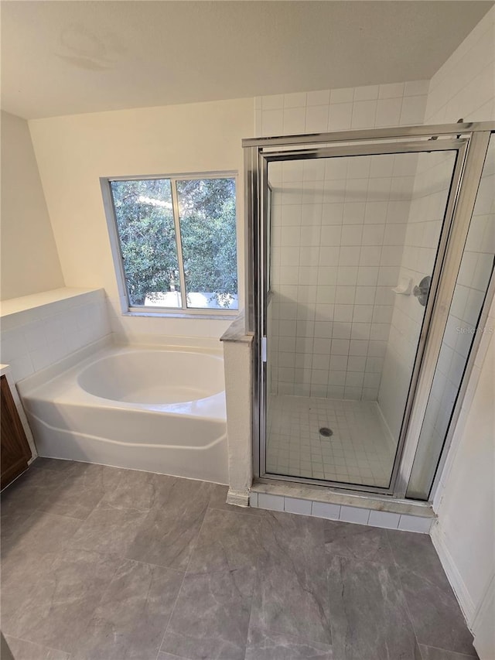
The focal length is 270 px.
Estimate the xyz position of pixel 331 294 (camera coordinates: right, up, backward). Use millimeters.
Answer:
(699, 296, -2266)

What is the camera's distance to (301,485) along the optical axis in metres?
1.57

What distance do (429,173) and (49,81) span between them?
2.40 m

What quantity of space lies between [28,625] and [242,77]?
292cm

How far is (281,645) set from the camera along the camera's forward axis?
1.03m

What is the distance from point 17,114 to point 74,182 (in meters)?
0.57

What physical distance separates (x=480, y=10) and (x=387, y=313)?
160cm

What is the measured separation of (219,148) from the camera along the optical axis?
209 cm

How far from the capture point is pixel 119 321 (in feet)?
8.91

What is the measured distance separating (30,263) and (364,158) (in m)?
2.83

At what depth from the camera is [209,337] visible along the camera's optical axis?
257 centimetres

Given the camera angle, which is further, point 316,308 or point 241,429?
point 316,308

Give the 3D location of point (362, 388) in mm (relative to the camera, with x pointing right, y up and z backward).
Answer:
(1017, -514, -2408)

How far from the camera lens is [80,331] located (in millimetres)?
2391

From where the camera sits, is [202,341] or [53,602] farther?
[202,341]

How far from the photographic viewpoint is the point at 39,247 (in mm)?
2422

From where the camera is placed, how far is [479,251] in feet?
3.65

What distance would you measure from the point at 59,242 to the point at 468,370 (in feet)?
10.5

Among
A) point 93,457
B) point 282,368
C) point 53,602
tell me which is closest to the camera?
point 53,602

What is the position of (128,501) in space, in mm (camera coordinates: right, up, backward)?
(-707, -1022, -1618)

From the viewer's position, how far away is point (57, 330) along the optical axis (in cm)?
216

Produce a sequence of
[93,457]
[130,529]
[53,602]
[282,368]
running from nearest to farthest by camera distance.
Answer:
[53,602] < [130,529] < [93,457] < [282,368]

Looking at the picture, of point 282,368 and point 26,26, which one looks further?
point 282,368
